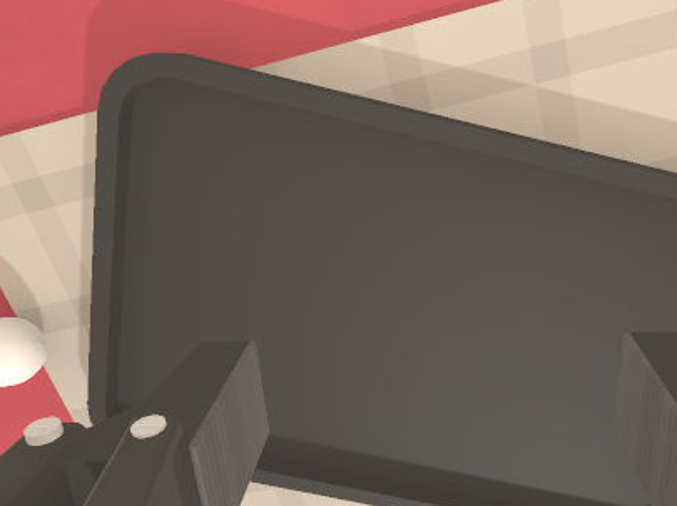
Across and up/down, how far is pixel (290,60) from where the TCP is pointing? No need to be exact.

About 5 cm to the left and 5 cm up.

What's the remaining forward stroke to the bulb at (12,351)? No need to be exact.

That'd be 8 cm.

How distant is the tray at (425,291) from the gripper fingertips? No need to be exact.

The fingertips are 11 cm from the tray at (425,291).

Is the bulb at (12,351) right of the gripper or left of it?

The answer is left.

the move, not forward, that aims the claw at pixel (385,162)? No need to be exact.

2 cm to the left and 2 cm up, then it's aligned.

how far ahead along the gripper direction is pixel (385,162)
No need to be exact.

About 10 cm along the axis.

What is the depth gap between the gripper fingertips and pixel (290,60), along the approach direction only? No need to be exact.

Around 11 cm forward.

